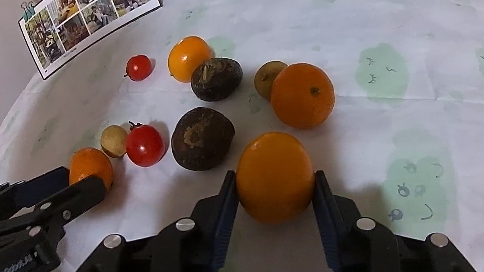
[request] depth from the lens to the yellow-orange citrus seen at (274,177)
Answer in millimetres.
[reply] The depth is 103 mm.
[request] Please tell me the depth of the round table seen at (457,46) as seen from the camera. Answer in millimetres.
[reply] Approximately 186 mm.
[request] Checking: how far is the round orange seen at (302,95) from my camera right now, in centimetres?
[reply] Maybe 13.9 cm.
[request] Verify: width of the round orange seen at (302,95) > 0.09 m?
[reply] No
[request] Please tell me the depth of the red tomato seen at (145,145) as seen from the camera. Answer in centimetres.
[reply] Looks like 14.9 cm.
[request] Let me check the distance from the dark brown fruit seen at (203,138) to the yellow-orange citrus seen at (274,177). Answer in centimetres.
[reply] Roughly 5.9 cm in a straight line.
